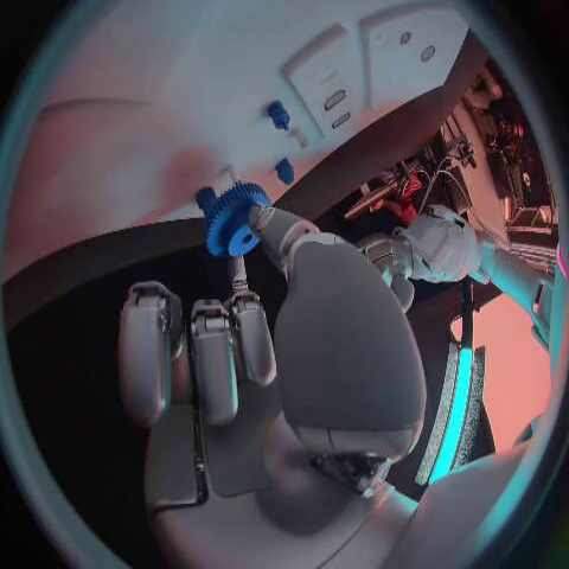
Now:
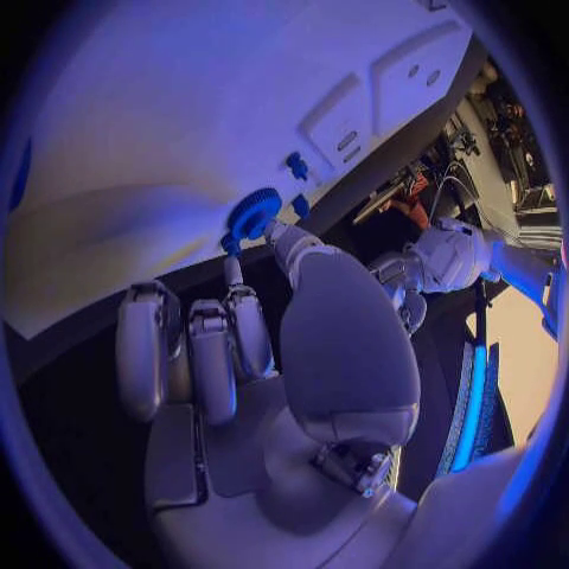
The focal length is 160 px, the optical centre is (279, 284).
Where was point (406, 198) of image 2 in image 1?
[398, 198]
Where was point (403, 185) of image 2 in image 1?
[396, 185]
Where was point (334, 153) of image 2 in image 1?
[321, 112]
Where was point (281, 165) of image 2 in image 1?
[260, 113]
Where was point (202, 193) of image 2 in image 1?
[173, 128]
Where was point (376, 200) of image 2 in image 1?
[367, 198]
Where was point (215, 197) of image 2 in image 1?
[187, 135]
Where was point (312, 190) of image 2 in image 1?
[298, 157]
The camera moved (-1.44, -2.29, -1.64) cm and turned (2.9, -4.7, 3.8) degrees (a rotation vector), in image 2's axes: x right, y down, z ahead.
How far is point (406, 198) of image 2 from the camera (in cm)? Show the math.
In image 1: (398, 198)
Lens distortion: too large to triangulate
Depth ≈ 116.1 cm
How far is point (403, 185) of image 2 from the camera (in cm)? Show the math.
In image 1: (396, 185)
Lens distortion: too large to triangulate
Depth ≈ 105.6 cm
